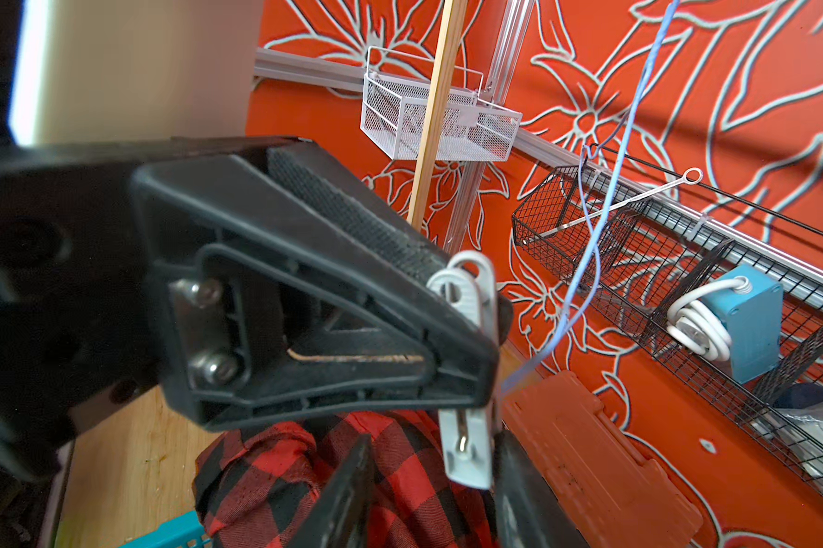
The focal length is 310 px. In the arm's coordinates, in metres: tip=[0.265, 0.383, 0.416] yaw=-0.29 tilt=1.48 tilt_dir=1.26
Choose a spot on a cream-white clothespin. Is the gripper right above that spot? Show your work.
Cream-white clothespin: at (468, 432)
Going straight down, the gripper lands at: (437, 448)
Gap right in the image ~ 0.003 m
Gap up in the image ~ -0.007 m, ignoring height (the point only appears above the landing spot because of the viewpoint)
Image right, in the arm's axes = (cos(yaw), sin(yaw)) = (cos(-0.29), sin(-0.29)) = (0.958, -0.286)
Image up, in the arm's axes = (-sin(yaw), cos(yaw)) = (0.286, 0.958)
Move = gap right * image right + gap up * image up = 0.003 * (0.958, -0.286) + (-0.007) * (0.286, 0.958) = (0.001, -0.008) m
Goal = tip + move = (0.265, 0.383) + (0.001, -0.008) = (0.266, 0.375) m
Length of the move = sqrt(0.001**2 + (-0.008)**2) = 0.008 m
Lined up (within 0.02 m)? 0.008 < 0.02, so yes
